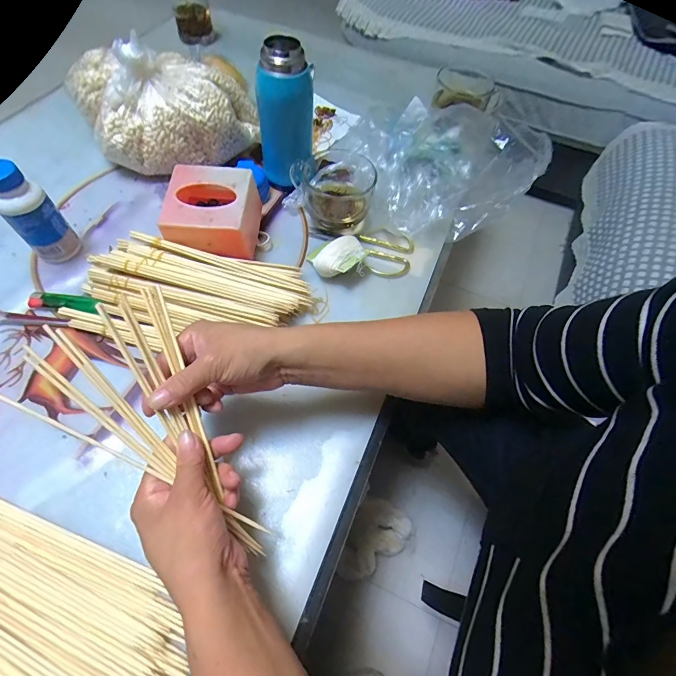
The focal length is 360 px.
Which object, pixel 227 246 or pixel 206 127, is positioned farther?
pixel 206 127

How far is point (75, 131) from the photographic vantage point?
2.102ft

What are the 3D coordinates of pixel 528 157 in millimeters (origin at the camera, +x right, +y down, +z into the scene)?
(303, -286, 585)

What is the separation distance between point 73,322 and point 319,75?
2.701 feet

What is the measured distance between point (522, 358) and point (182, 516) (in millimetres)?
305

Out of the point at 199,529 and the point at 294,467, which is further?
the point at 294,467

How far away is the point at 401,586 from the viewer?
70.9cm

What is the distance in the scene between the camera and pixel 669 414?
0.195 m

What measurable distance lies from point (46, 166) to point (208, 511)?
0.693m

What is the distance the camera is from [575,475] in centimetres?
39.3

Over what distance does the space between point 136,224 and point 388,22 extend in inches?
59.09

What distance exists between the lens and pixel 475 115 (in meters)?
0.551

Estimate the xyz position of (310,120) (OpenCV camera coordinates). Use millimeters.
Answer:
(-42, -323, 545)

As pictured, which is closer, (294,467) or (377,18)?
(294,467)

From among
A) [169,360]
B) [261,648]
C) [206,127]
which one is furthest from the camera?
[206,127]

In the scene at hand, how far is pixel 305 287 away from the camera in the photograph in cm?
47.8

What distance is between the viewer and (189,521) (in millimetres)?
251

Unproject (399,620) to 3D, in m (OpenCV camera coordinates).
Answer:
(0.119, 0.548, 0.681)

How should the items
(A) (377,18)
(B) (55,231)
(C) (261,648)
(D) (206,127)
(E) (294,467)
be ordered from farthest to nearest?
(A) (377,18) → (D) (206,127) → (B) (55,231) → (E) (294,467) → (C) (261,648)

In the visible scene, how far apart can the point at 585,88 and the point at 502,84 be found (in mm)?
246

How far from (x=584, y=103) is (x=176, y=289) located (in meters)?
1.324

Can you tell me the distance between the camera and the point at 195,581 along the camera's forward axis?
9.27 inches

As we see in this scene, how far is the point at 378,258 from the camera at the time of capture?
21.63 inches
